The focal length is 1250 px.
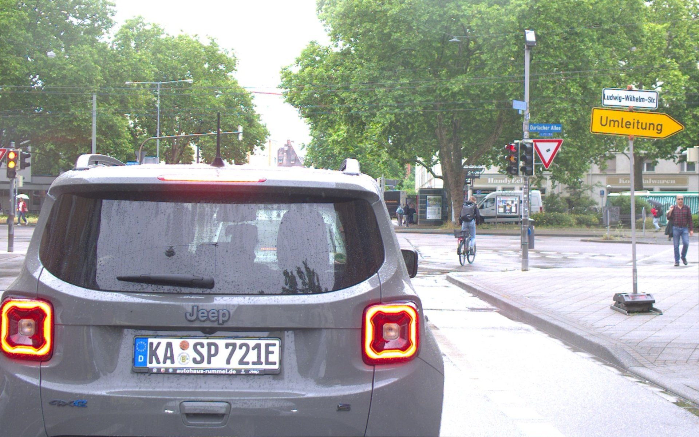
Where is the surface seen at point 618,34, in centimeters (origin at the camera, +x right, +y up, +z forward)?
(1642, 1083, 7549)

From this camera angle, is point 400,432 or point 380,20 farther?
point 380,20

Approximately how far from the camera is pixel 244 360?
14.5 ft

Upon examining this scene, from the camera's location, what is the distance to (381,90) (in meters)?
72.1

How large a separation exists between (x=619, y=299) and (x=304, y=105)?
5903 centimetres

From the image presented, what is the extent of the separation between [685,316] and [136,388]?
12.8 meters

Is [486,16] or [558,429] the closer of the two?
[558,429]

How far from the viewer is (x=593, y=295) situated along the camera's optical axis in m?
19.9

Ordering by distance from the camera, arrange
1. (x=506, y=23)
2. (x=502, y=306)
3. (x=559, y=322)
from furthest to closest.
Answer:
(x=506, y=23) → (x=502, y=306) → (x=559, y=322)

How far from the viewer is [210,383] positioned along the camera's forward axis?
14.2ft

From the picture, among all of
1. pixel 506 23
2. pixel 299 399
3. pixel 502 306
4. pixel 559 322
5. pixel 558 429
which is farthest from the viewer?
pixel 506 23

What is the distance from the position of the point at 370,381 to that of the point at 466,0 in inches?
2700

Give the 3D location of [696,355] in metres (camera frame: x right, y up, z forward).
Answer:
(3.47, -1.39, 12.36)

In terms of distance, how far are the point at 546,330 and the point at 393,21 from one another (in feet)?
186

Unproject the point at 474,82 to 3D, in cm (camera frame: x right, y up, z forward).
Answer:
(715, 737, 7029)

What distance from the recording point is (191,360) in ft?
14.3

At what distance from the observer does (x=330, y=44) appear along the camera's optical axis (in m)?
77.7

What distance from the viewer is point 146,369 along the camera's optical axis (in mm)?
4392

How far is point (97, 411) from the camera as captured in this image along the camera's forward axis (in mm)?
4348

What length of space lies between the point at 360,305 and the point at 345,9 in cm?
6919

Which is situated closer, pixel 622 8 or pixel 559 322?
pixel 559 322

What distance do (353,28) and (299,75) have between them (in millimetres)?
5182

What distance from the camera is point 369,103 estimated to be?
72066mm
